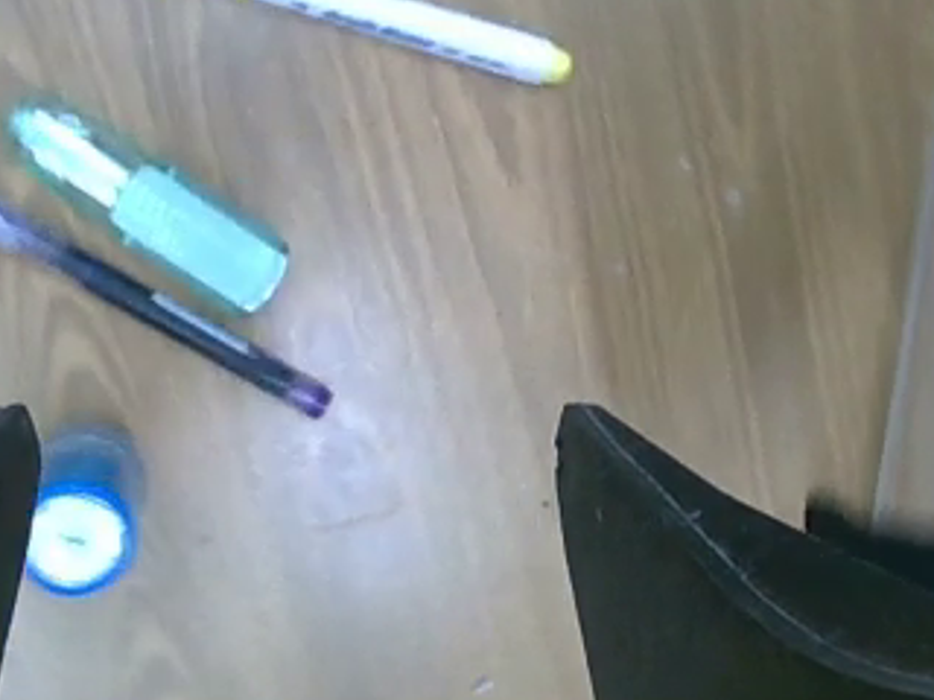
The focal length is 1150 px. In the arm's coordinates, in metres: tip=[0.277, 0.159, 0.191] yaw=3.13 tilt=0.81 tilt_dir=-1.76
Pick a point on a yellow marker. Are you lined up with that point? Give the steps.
Yellow marker: at (468, 42)
Where the gripper would land if lowered straight down: (202, 307)
Gap right in the picture ≈ 0.077 m
Gap up in the picture ≈ 0.075 m
Picture right, in the arm's axes = (cos(yaw), sin(yaw)) = (cos(3.13), sin(3.13)) = (-1.000, 0.012)
Picture up, in the arm's axes = (-sin(yaw), cos(yaw)) = (-0.012, -1.000)
Move = gap right × picture right + gap up × picture up = 0.077 × (-1.000, 0.012) + 0.075 × (-0.012, -1.000) = (-0.078, -0.074) m
New position = tip + move = (0.277, 0.159) + (-0.078, -0.074) = (0.199, 0.085) m
Distance to move = √((-0.078)² + (-0.074)²) = 0.108 m
Lined up (within 0.02 m)? 0.108 ≥ 0.02, so no
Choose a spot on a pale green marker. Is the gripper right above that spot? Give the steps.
Pale green marker: at (164, 211)
Where the gripper would land if lowered straight down: (202, 307)
Gap right in the picture ≈ -0.010 m
Gap up in the picture ≈ 0.027 m
Picture right, in the arm's axes = (cos(yaw), sin(yaw)) = (cos(3.13), sin(3.13)) = (-1.000, 0.012)
Picture up, in the arm's axes = (-sin(yaw), cos(yaw)) = (-0.012, -1.000)
Move = gap right × picture right + gap up × picture up = -0.010 × (-1.000, 0.012) + 0.027 × (-0.012, -1.000) = (0.010, -0.027) m
New position = tip + move = (0.277, 0.159) + (0.010, -0.027) = (0.287, 0.132) m
Distance to move = √(0.010² + (-0.027)²) = 0.029 m
Lined up (within 0.02 m)? 0.029 ≥ 0.02, so no
